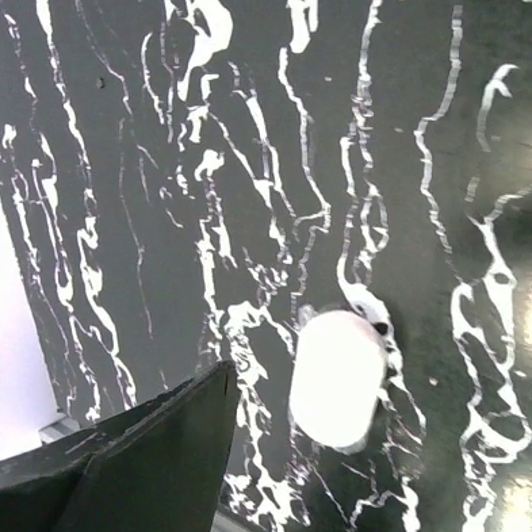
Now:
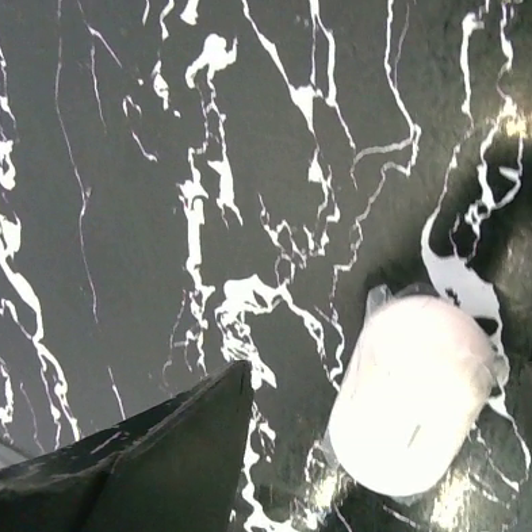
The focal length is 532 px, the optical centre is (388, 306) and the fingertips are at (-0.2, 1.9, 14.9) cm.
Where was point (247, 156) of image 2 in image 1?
[234, 223]
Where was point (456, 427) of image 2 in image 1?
[367, 397]
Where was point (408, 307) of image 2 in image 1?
[325, 319]
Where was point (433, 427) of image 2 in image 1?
[352, 397]
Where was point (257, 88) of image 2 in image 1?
[236, 181]
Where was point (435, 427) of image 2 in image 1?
[353, 397]
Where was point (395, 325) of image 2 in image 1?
[319, 331]
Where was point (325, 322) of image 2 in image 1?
[291, 331]
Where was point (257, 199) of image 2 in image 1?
[243, 251]
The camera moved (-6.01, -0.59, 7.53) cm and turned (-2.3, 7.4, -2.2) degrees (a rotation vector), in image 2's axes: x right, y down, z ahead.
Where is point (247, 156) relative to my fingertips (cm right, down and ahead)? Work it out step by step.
Same point in image 1: (234, 223)
Lens distortion: small
With the camera's turn undone = (234, 223) rotated by (2.3, -7.4, 2.2) degrees = (159, 189)
Shift in x = 159 - 247 = -88 px
Pixels from centre = 159 - 388 = -229 px
Depth = (focal length × move right - pixels from centre × move ahead) / shift = (532 × (-6.01) - (-229) × 7.53) / (-88) = (-3197.32 - (-1724.37)) / (-88) = -1472.95 / (-88) = 16.7 cm
Right of the camera = (x - centre x) × depth / focal length = (247 - 388) × 16.7 / 532 = -4.4 cm
Down from the camera = (y - centre y) × depth / focal length = (156 - 306) × 16.7 / 532 = -4.7 cm
Offset = (right, down, depth) - fingertips = (-4.4, -4.7, 16.7) - (-0.2, 1.9, 14.9) = (-4.2, -6.6, 1.8) cm
Would the fingertips close on that exact spot? no
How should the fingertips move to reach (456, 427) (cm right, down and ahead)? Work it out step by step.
Same point in image 1: (367, 397)
Lens distortion: small
With the camera's turn undone = (367, 397) rotated by (2.3, -7.4, 2.2) degrees = (295, 374)
Shift in x = 295 - 456 = -161 px
Pixels from centre = 295 - 388 = -93 px
Depth = (focal length × move right - pixels from centre × move ahead) / shift = (532 × (-6.01) - (-93) × 7.53) / (-161) = (-3197.32 - (-700.29)) / (-161) = -2497.03 / (-161) = 15.5 cm
Right of the camera = (x - centre x) × depth / focal length = (456 - 388) × 15.5 / 532 = 2.0 cm
Down from the camera = (y - centre y) × depth / focal length = (427 - 306) × 15.5 / 532 = 3.5 cm
Offset = (right, down, depth) - fingertips = (2.0, 3.5, 15.5) - (-0.2, 1.9, 14.9) = (2.2, 1.6, 0.6) cm
Would the fingertips close on that exact spot? maybe
